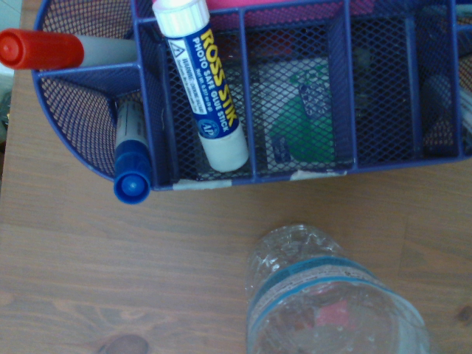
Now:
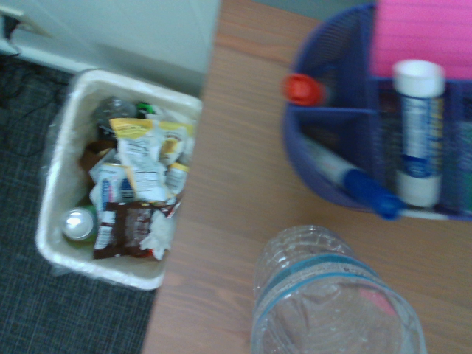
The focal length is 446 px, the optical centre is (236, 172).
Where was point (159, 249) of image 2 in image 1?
hidden
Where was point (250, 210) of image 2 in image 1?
[83, 203]
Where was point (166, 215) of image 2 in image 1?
hidden
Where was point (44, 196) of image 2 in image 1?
out of view
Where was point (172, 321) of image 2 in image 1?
[8, 342]
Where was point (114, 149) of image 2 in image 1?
hidden
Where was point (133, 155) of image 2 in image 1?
hidden
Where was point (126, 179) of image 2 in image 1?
hidden
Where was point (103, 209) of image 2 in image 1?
hidden
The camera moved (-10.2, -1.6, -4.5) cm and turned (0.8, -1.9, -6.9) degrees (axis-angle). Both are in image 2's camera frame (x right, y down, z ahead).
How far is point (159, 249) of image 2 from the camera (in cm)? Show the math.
In image 1: hidden, so can't triangulate
Depth by eye ≈ 74.1 cm
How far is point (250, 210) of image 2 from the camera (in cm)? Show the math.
In image 1: (83, 203)
Lens distortion: small
With the camera's turn undone = (83, 203) rotated by (-0.8, 1.9, 6.9) degrees = (96, 191)
Parallax in x = 96 − 250 = -154 px
Pixels from centre = 96 − 236 = -140 px
Depth = (focal length × move right − pixels from centre × move ahead) / parallax = (446 × (-10.2) − (-140) × (-4.5)) / (-154) = (-4549.2 − 630) / (-154) = -5179.2 / (-154) = 33.6 cm
